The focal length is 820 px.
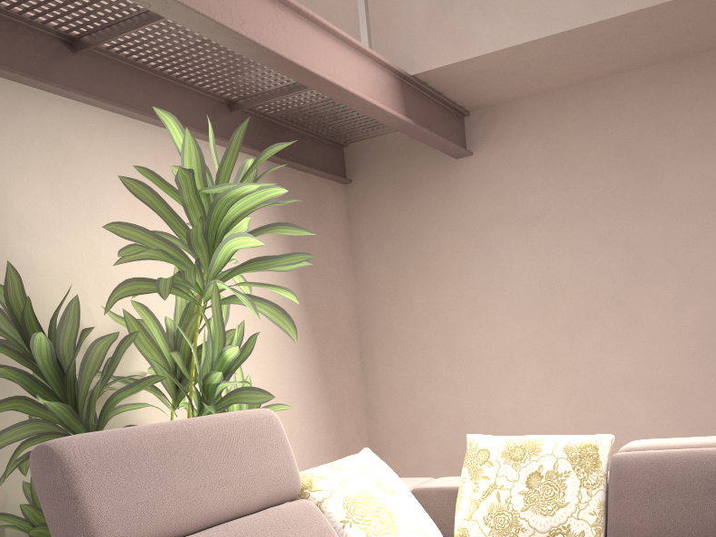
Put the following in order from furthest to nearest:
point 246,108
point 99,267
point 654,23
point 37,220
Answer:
point 246,108 > point 654,23 > point 99,267 > point 37,220

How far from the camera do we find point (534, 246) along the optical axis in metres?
4.18

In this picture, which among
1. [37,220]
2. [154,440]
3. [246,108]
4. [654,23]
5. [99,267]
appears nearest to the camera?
[154,440]

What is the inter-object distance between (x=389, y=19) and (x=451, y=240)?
108 centimetres

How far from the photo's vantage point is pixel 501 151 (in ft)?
14.1

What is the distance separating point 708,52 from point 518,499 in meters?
2.38

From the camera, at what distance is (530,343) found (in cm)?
415

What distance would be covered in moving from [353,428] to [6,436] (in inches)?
92.4

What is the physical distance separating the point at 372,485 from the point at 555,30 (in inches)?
80.5

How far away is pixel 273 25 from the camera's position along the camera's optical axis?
2.90m

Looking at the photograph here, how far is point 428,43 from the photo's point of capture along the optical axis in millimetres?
3764

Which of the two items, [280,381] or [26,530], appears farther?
[280,381]

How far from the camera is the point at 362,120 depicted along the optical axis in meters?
4.30

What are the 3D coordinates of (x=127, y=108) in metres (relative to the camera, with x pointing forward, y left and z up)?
(3.21, 0.83, 0.55)

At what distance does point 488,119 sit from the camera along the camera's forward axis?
434cm

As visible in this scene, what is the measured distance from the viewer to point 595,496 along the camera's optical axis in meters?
2.38

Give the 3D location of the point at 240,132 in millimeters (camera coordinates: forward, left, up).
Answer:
(2575, 340, 379)

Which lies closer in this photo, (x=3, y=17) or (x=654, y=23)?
(x=3, y=17)

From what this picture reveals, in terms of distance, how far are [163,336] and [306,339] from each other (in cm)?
137

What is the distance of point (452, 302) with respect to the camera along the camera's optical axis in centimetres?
436

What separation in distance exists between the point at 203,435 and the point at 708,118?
9.51ft

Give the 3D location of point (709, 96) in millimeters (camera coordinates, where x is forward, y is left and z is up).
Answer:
(3864, -1532, 723)

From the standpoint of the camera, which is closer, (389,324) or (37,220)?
(37,220)
